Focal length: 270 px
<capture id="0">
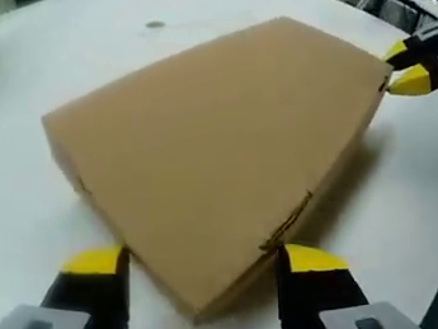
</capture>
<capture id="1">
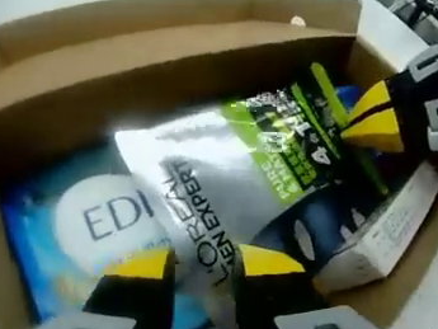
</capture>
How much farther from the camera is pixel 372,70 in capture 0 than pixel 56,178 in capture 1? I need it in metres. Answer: 0.089 m
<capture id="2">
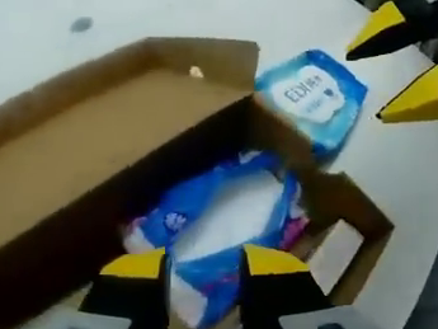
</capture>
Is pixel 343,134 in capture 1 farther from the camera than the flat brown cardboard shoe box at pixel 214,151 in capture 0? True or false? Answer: true
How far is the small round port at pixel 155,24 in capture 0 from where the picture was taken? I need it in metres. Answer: 0.474 m
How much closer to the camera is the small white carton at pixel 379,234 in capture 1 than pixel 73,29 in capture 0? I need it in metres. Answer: 0.336 m
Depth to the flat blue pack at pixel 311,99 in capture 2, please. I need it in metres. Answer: 0.283 m
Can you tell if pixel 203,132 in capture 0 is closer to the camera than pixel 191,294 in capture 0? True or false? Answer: false
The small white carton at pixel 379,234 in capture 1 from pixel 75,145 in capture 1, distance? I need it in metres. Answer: 0.171 m
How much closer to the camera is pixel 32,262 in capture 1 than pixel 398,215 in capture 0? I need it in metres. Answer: 0.120 m
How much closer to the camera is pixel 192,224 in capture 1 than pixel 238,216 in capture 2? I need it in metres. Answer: 0.066 m
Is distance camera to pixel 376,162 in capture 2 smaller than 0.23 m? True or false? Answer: false
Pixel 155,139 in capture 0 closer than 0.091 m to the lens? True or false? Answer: false
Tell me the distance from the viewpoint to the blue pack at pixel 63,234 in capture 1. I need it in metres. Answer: 0.118 m
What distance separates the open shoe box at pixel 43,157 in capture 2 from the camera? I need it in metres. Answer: 0.177 m
